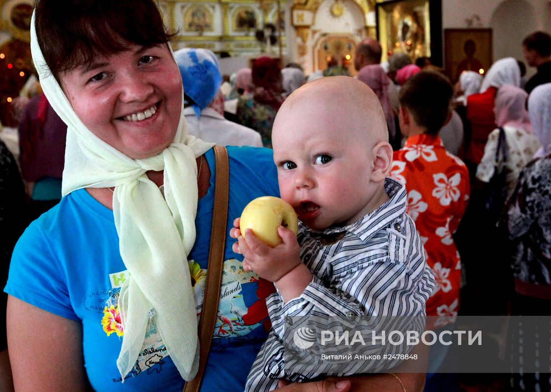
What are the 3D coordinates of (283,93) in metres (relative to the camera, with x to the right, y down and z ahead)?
(0.07, -0.98, 5.44)

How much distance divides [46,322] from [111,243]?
0.23 meters

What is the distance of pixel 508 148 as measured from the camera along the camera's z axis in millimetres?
3943

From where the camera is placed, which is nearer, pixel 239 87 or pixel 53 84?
pixel 53 84

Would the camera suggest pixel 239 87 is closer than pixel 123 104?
No

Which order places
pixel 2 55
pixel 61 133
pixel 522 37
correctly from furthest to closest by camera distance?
pixel 2 55
pixel 522 37
pixel 61 133

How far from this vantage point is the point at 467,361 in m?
4.03

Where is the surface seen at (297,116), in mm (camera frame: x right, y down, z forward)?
(53, -188, 1350)

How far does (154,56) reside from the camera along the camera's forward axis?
142cm

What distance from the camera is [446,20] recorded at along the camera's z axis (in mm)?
10557

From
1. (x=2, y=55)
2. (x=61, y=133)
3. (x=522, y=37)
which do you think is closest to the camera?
(x=61, y=133)

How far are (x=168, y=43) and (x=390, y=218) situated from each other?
0.74m

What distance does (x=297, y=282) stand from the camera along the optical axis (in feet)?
4.03

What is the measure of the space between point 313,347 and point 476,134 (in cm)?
397

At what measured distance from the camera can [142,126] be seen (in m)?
1.42

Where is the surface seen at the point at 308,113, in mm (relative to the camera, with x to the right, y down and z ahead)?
(79, -195, 1340)

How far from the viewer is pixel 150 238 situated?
1.37 metres

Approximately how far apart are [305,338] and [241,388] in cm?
29

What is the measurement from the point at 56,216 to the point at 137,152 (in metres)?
0.25

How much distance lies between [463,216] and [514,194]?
1005 mm

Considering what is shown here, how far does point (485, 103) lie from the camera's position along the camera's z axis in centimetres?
481

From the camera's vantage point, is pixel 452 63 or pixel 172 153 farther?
pixel 452 63

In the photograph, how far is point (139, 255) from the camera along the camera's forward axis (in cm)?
137
